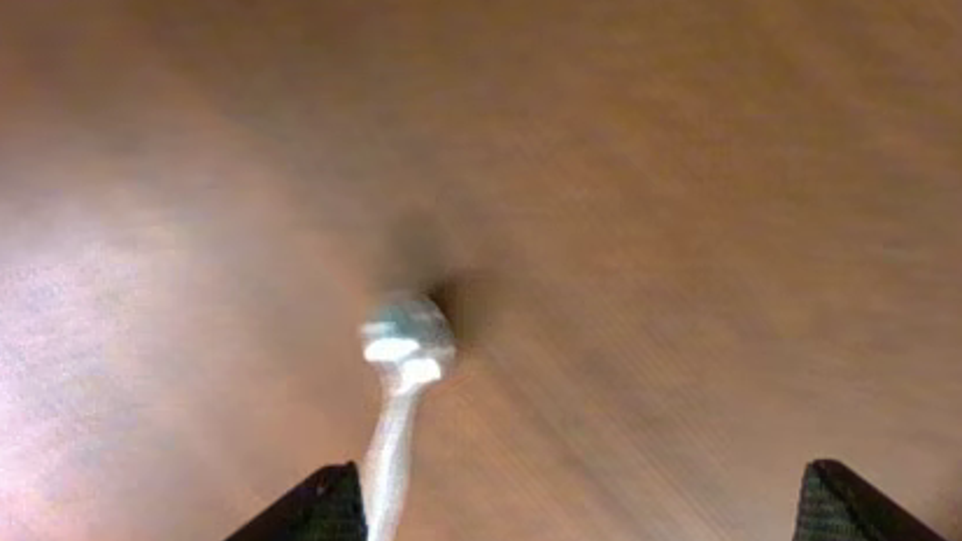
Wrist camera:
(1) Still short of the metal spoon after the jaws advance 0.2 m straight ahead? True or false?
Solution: false
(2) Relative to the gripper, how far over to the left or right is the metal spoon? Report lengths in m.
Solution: left 0.057 m
